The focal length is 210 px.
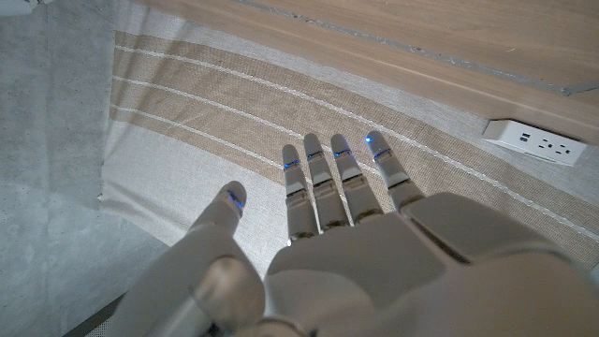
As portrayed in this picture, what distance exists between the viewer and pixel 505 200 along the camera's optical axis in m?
0.512

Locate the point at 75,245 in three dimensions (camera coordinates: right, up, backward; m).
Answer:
(-1.026, -0.309, -0.973)

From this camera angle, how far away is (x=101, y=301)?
3.967 feet

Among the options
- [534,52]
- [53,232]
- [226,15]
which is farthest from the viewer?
[53,232]

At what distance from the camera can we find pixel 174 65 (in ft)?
2.444

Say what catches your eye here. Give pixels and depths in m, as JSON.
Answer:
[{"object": "white power strip", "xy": [536, 141], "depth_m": 0.426}]

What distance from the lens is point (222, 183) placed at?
2.485 ft

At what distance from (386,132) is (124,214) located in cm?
113.2

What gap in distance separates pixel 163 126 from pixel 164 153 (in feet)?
0.317

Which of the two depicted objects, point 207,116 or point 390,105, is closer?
point 390,105

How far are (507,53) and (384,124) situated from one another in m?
0.334

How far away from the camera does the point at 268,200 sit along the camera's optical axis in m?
0.710

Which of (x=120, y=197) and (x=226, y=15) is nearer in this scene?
(x=226, y=15)

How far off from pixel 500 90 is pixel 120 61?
116.4cm

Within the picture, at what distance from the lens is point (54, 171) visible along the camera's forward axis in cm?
81.1

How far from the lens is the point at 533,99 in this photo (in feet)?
1.046

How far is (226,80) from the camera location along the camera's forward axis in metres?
0.689

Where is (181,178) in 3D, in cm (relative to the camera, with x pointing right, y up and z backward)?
(-44.5, -1.6, -81.4)
